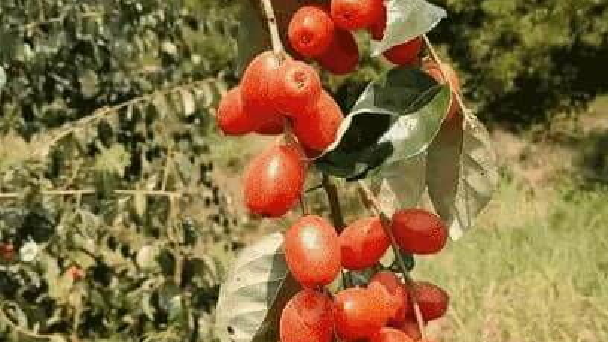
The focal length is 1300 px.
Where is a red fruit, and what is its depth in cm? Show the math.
Location: (261, 94)
Opposite edges: (260, 54), (264, 133)
Size in the image = √((264 − 260)² + (133 − 54)²) = 79 px
True size ≈ 3.0 cm
Depth = focal length × true size / size in the image = 1300 × 3.0 / 79 = 49.4 cm
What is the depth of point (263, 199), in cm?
49.7
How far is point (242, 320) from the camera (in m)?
0.565
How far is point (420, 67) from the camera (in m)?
0.528
